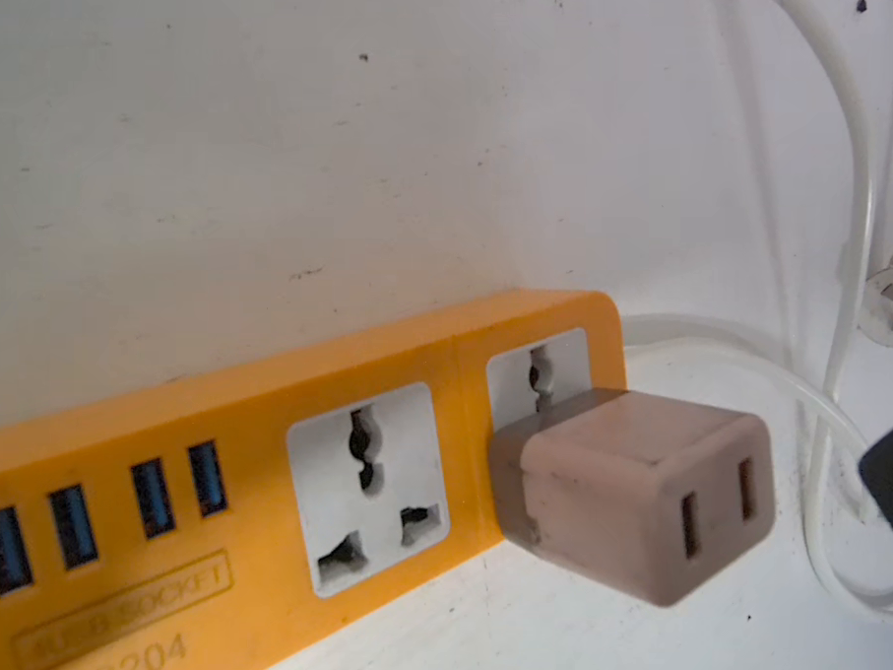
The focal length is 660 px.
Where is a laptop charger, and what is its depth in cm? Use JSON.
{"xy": [617, 502], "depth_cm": 12.2}
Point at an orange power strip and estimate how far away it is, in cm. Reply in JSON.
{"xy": [115, 585], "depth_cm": 10.8}
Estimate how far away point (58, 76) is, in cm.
12.7
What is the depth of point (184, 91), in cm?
14.0
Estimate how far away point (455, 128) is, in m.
0.179
